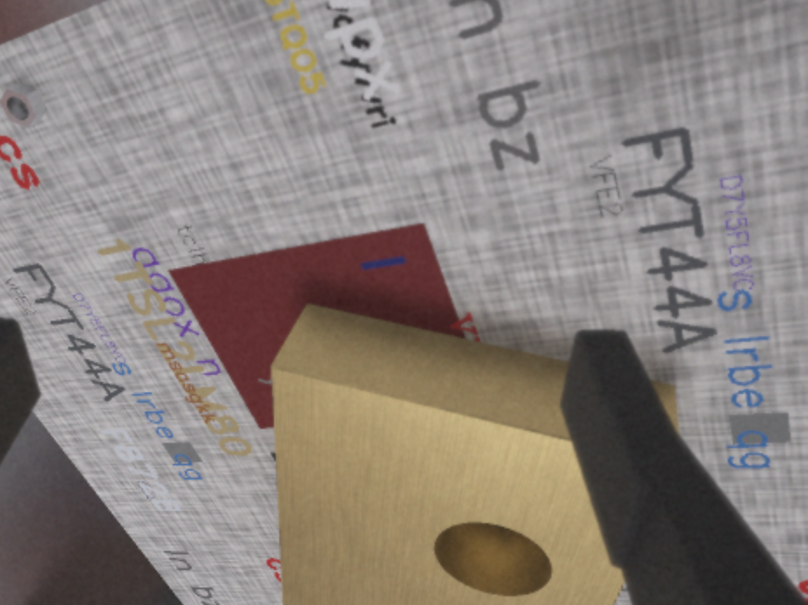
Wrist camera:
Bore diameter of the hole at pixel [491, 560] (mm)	34
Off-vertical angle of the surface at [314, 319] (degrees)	0
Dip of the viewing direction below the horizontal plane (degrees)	51
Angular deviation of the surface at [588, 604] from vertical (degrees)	90
